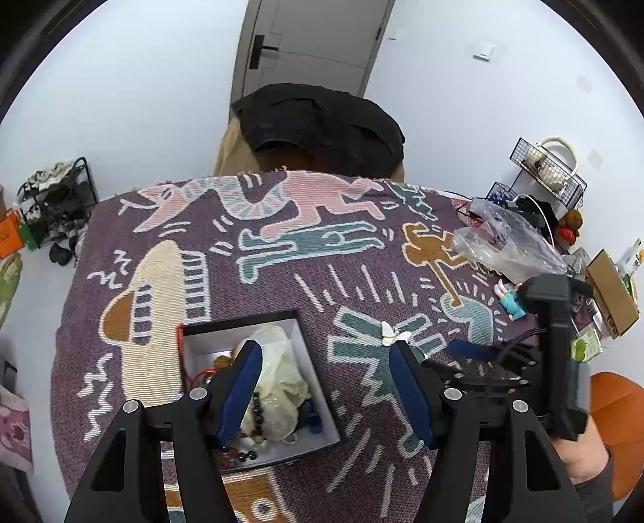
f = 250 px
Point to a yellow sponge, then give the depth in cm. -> no yellow sponge visible
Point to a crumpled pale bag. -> (278, 374)
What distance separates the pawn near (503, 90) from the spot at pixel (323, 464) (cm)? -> can't see any pawn
